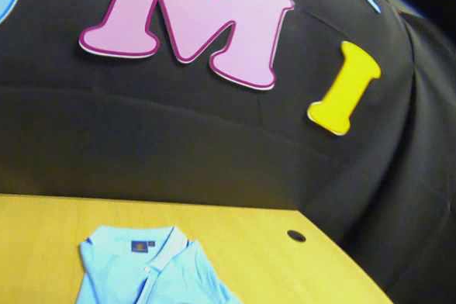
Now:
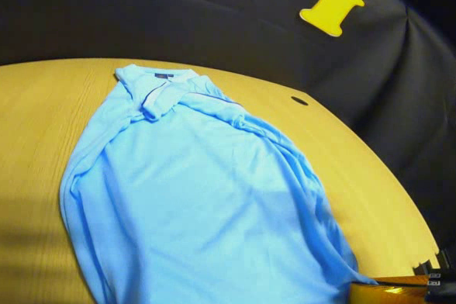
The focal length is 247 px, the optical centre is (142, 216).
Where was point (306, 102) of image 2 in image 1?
[303, 235]
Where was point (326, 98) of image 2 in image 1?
[320, 214]
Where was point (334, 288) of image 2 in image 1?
out of view
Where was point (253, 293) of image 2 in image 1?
out of view
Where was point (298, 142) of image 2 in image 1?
out of view
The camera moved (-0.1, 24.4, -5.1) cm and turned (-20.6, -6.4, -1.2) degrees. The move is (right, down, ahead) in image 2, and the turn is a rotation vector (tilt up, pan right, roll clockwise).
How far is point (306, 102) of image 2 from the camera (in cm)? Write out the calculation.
Match in image 1: (303, 235)
Lens distortion: too large to triangulate
Depth by eye ≈ 52.8 cm
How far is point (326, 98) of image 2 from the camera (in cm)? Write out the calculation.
Match in image 1: (320, 214)
Lens distortion: too large to triangulate
Depth by eye ≈ 58.0 cm
